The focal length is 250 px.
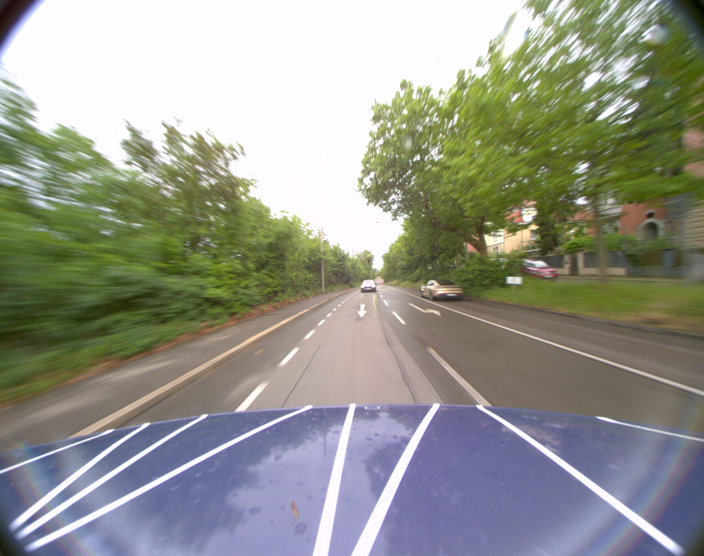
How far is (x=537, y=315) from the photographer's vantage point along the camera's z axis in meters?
9.88

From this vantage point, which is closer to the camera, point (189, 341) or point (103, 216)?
point (189, 341)

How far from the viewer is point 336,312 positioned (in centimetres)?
1247

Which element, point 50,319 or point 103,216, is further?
point 103,216

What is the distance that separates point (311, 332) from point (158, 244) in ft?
16.0

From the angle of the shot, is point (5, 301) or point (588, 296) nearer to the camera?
point (5, 301)

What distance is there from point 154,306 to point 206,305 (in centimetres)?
218

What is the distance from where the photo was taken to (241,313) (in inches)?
369

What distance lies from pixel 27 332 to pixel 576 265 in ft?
103

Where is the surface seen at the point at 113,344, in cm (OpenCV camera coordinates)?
(-482, 127, 496)

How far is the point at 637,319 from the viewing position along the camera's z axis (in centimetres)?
685

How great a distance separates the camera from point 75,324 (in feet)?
14.2

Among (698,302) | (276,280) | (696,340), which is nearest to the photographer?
(696,340)

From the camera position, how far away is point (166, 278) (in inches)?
307

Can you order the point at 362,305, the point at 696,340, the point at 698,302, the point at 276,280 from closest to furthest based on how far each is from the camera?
1. the point at 696,340
2. the point at 698,302
3. the point at 276,280
4. the point at 362,305

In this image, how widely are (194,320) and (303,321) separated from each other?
153 inches

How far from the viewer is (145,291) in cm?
557

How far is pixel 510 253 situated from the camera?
136ft

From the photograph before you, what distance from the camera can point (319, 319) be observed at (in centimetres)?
1054

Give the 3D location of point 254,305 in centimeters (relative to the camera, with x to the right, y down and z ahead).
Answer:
(-418, 105, 1041)

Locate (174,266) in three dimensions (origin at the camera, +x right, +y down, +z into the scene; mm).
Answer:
(-5926, -487, 8194)

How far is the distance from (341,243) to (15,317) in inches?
1403

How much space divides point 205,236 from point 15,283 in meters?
5.63
